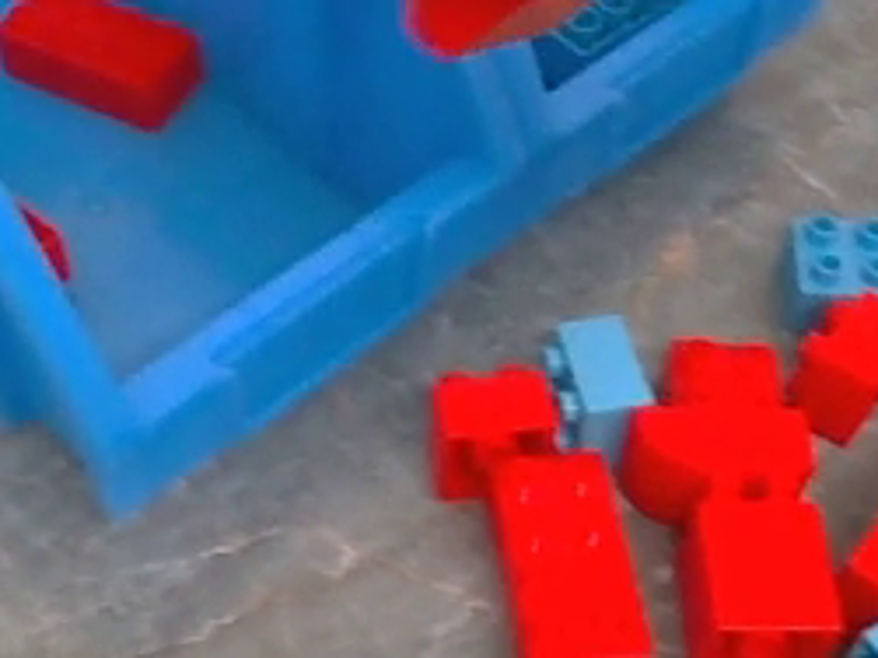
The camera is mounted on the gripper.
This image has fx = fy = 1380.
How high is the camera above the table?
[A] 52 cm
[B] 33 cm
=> B
